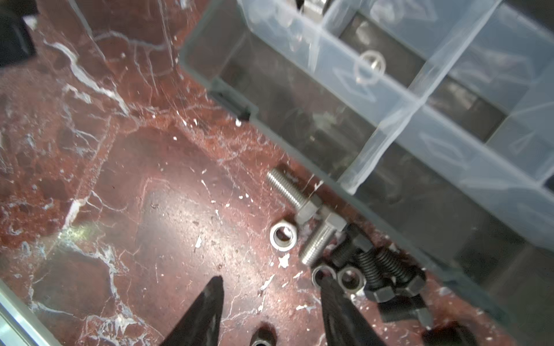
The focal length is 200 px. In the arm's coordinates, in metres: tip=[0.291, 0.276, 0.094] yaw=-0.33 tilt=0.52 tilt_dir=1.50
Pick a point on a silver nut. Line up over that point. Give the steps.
Silver nut: pixel (283, 234)
Spot straight below the gripper: (280, 238)
Error right in the picture ≈ 0.003 m
Error up in the picture ≈ 0.002 m
Picture right, in the arm's axes = (cos(yaw), sin(yaw)) = (cos(-0.33), sin(-0.33)) = (0.946, -0.324)
Picture up, in the arm's axes = (-sin(yaw), cos(yaw)) = (0.324, 0.946)
Move = error right × picture right + error up × picture up = 0.003 × (0.946, -0.324) + 0.002 × (0.324, 0.946) = (0.003, 0.001) m
Goal = tip + move = (0.291, 0.276) + (0.003, 0.001) = (0.294, 0.277) m
Distance to move = √(0.003² + 0.001²) = 0.003 m
Lined up before moving (within 0.02 m)? 0.003 < 0.02, so yes
